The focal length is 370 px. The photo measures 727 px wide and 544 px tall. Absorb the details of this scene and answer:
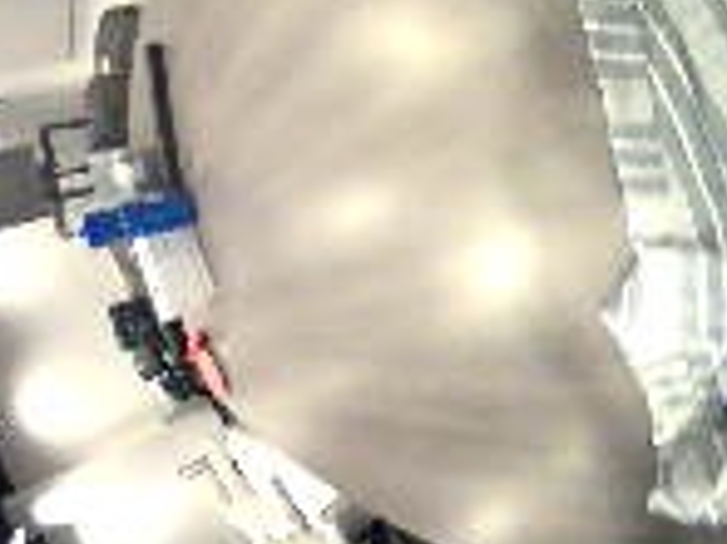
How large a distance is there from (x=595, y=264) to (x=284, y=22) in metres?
0.359

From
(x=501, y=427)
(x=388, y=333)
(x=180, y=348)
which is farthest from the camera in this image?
(x=180, y=348)

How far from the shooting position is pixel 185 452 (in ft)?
12.929

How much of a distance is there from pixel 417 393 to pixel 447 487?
12.5 cm

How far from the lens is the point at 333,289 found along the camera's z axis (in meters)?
0.403

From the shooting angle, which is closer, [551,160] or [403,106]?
[551,160]

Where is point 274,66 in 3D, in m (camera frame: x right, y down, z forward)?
(-0.099, -0.220, 0.359)

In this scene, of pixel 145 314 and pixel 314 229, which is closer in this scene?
pixel 314 229

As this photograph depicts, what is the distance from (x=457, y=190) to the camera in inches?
9.81

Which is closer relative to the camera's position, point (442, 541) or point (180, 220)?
point (442, 541)

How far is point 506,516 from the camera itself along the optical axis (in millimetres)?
321

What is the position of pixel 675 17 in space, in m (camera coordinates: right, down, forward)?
(0.149, -0.118, 0.114)

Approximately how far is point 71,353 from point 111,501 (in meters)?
1.799

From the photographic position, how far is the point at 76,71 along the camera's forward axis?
1804mm

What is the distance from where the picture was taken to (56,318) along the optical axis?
383.1 cm

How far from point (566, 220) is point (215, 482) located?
15.718 ft

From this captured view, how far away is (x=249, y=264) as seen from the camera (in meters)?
0.551

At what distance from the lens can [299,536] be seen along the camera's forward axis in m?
1.927

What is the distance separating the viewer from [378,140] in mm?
287

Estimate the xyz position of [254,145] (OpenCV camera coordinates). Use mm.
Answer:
(-137, -155, 434)

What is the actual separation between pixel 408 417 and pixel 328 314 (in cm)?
14.4

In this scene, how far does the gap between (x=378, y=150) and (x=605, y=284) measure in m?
0.196

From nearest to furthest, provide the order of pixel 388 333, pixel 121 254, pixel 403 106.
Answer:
pixel 403 106 → pixel 388 333 → pixel 121 254
